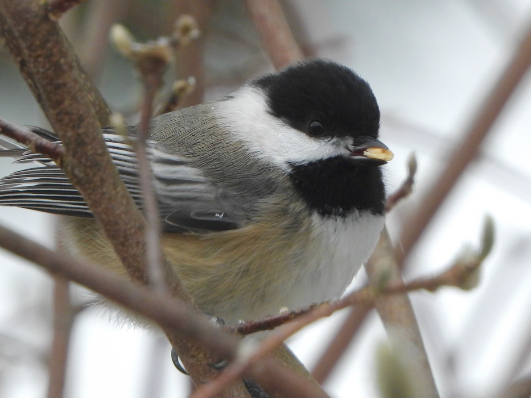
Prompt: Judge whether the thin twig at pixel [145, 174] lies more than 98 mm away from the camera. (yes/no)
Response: yes

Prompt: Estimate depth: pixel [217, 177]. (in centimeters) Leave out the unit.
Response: 26.7

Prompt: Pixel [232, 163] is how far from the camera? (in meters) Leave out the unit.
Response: 0.269

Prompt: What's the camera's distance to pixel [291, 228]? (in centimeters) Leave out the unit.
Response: 25.8

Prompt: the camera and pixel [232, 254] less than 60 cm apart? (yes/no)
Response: yes

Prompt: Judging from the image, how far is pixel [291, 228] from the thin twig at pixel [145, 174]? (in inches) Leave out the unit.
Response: 3.3

